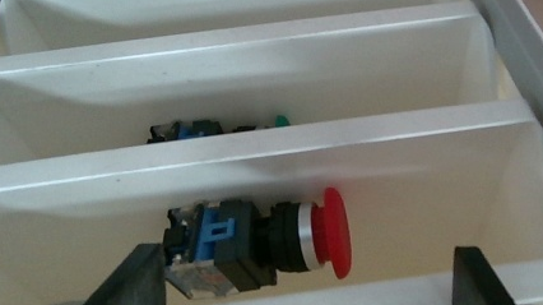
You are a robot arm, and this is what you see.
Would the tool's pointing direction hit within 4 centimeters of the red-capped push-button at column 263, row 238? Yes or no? yes
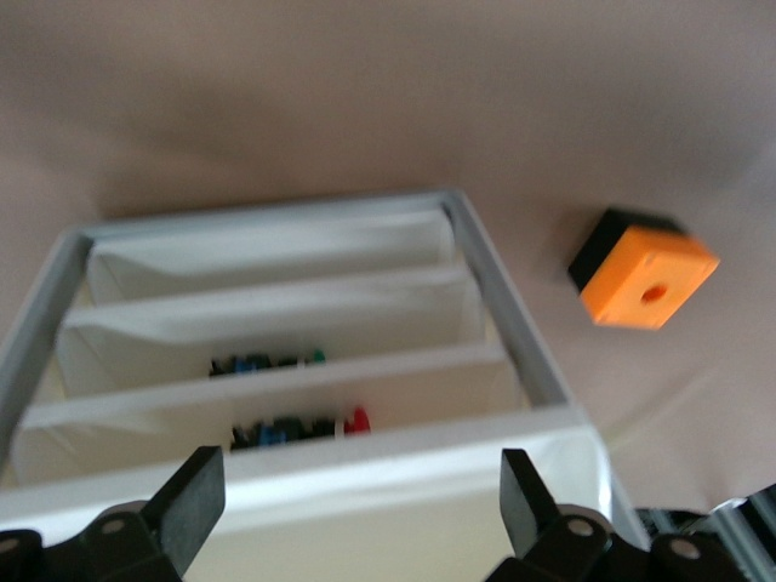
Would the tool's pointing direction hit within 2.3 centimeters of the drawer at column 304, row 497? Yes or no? no
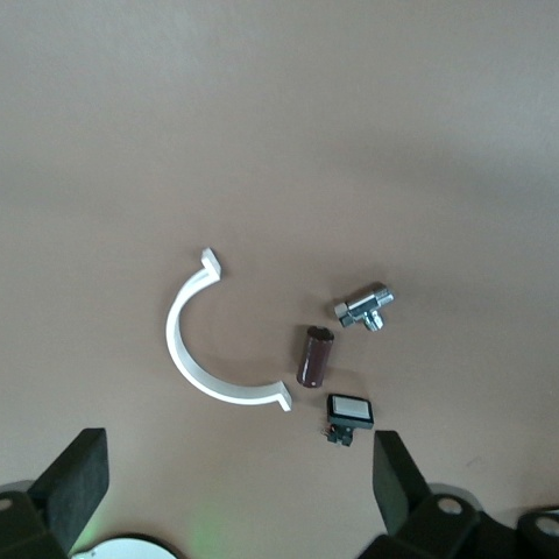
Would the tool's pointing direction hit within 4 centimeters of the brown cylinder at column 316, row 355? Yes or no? no
